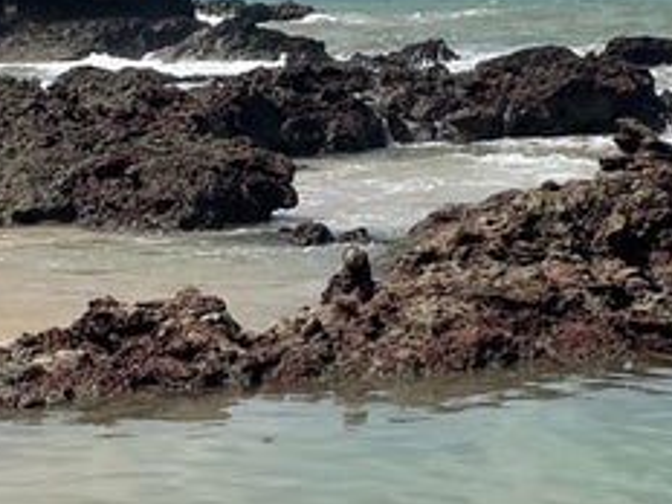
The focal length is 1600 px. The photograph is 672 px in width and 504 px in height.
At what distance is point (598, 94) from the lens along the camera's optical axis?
1187 inches

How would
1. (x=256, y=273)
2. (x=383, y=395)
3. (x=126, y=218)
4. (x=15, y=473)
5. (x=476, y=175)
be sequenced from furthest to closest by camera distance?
1. (x=476, y=175)
2. (x=126, y=218)
3. (x=256, y=273)
4. (x=383, y=395)
5. (x=15, y=473)

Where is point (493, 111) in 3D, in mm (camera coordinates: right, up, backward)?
(2840, 2557, -29853)

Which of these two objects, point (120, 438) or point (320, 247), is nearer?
point (120, 438)

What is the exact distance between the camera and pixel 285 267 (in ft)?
50.4

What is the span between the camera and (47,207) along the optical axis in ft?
60.5

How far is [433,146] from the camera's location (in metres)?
28.5

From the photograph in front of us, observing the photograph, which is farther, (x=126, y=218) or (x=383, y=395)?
(x=126, y=218)

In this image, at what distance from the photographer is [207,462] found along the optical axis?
7.92m

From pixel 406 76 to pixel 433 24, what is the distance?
45.3m

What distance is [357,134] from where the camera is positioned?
27.6 meters

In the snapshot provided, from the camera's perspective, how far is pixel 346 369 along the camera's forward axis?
392 inches

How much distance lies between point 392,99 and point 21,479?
2463cm

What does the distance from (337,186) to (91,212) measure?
529 cm

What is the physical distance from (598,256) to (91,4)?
56.3m

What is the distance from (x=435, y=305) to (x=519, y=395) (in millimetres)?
1265

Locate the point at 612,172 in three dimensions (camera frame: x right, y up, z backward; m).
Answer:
(2.28, 0.66, -13.73)

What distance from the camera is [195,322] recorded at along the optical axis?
1010 centimetres

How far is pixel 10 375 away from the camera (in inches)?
364

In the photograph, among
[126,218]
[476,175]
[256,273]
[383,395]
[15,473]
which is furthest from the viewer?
[476,175]

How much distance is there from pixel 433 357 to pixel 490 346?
1.41ft

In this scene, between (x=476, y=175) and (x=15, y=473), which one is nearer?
(x=15, y=473)

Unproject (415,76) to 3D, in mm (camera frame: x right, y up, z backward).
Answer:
(1614, 3625, -33700)
